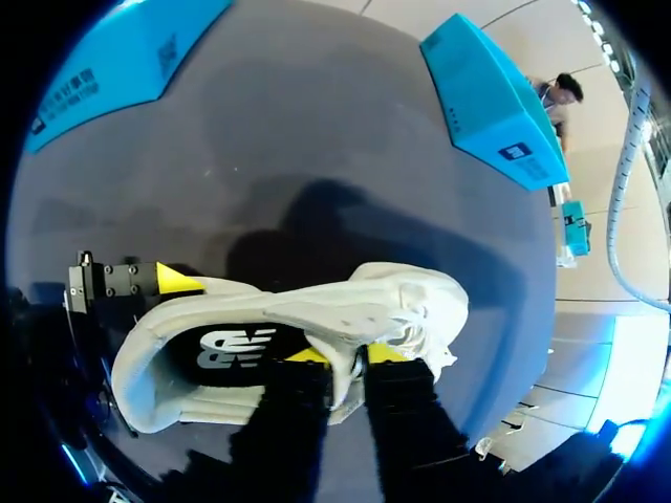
From pixel <350, 447>, how far is the insole at pixel <226, 345> (inches)? Leave out the unit.
8.3
Is it more than 10 in from the camera to the insole at pixel <226, 345>? Reply YES or NO.
NO.
So how far away from us is the shoe tongue at pixel <316, 315> in this picture (inches)? Leave out the unit.
3.8
Is pixel <427, 184> at a shallower depth than pixel <204, 264>? Reply YES or NO.
NO.
How far off is pixel <350, 447> from whoever took this picture (inches)? Leave out the unit.
7.8
What's the depth of pixel <311, 356> in this frame (inches)? Leave out the unit.
3.8
is pixel <492, 394> closer than 5 in to the camera
Reply YES or NO.
NO.
From the camera, how far is pixel <283, 104> (inches)? Leave out the unit.
7.3
